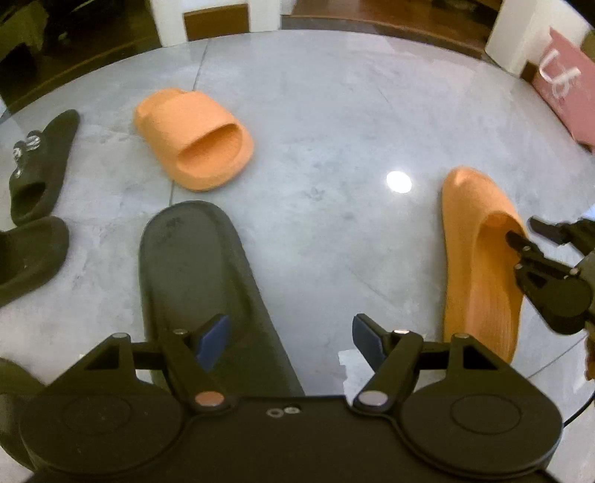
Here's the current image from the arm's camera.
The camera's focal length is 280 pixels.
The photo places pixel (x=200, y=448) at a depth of four centimetres.
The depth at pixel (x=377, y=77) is forty centimetres.
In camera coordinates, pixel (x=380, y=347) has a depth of ten centimetres.
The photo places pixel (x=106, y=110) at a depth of thirty-six centimetres.
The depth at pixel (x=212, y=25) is forty-five centimetres.
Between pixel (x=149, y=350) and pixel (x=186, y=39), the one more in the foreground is pixel (x=149, y=350).
